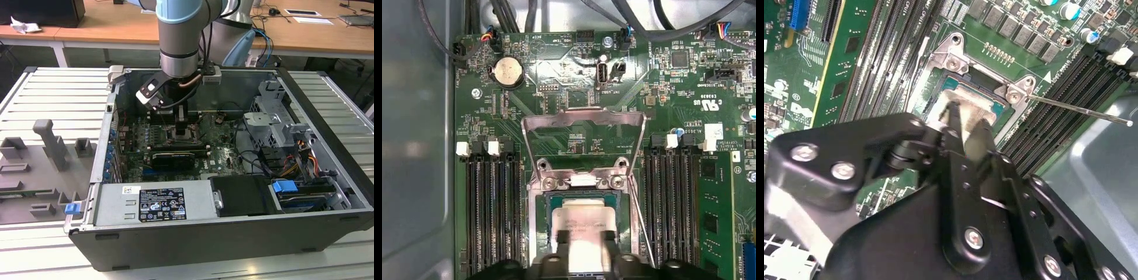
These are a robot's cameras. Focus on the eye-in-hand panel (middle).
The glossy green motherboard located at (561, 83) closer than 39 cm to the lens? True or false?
True
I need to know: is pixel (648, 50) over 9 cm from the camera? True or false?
True
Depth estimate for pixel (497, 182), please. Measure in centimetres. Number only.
17.5
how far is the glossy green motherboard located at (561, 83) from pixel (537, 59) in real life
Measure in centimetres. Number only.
2.5
